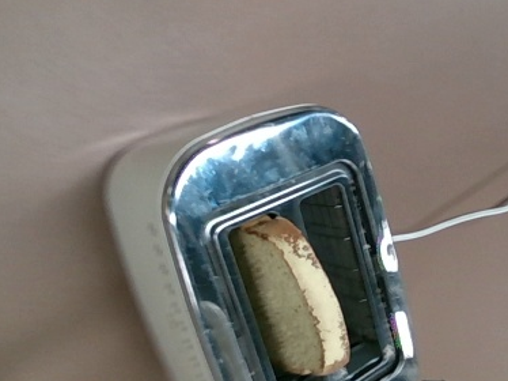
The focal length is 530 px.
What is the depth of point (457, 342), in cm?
69.0
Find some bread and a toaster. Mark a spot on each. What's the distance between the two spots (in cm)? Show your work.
Bread: at (294, 301), depth: about 30.8 cm
Toaster: at (294, 163), depth: about 33.5 cm
Difference in the image plane: about 8.2 cm
Depth difference = 33.5 - 30.8 = 2.7 cm
Distance = sqrt(difference in the image plane^2 + depth difference^2) = sqrt(8.2^2 + 2.7^2) = 8.6 cm
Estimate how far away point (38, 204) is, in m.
0.42
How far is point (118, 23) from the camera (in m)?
0.45
